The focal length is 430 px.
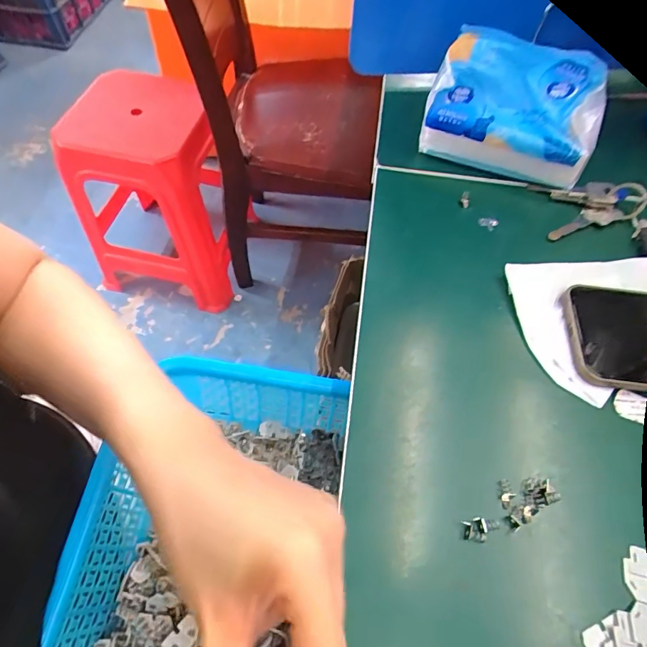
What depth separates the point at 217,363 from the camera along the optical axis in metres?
0.342

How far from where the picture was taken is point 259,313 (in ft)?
3.796

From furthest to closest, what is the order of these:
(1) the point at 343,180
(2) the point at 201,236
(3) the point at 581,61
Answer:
(2) the point at 201,236
(1) the point at 343,180
(3) the point at 581,61

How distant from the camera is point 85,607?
28.9cm

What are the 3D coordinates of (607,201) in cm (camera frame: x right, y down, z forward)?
(24.4, -10.5, 36.9)

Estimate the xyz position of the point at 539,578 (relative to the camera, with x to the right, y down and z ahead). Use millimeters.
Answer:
(114, 136, 228)

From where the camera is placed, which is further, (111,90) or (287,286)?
(287,286)

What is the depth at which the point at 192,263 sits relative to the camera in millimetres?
1021

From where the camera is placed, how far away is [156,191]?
84.8cm

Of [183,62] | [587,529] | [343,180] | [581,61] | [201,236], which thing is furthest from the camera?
[183,62]

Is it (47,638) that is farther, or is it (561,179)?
(561,179)

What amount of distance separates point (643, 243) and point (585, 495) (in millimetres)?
223

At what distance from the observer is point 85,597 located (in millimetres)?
288

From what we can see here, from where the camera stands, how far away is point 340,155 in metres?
0.816

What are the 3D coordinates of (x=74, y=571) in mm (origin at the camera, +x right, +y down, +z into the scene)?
(-158, 158, 273)

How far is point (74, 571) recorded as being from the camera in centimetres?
27.3

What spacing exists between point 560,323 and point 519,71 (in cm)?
21.3

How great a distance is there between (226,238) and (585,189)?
0.808m

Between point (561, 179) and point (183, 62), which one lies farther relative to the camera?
point (183, 62)

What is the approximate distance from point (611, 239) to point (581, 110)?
4.18 inches

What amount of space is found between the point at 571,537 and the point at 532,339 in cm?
12.7

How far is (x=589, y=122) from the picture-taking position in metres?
0.346

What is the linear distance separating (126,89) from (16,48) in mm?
1432
